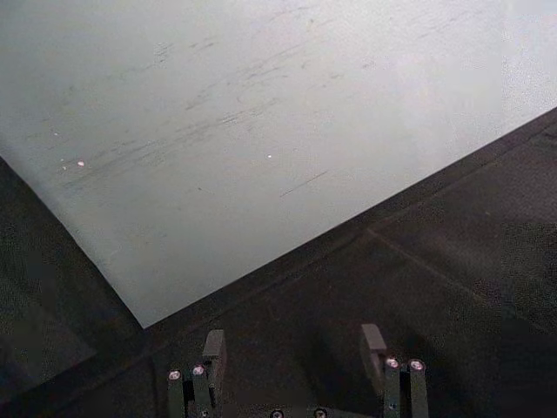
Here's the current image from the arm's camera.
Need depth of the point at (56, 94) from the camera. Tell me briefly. Approximately 55.4 cm.
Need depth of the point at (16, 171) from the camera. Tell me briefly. Approximately 56.9 cm.
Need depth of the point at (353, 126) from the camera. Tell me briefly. Approximately 75.5 cm.
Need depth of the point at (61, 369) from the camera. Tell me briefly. Approximately 56.1 cm.
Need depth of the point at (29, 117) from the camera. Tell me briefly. Approximately 55.2 cm.
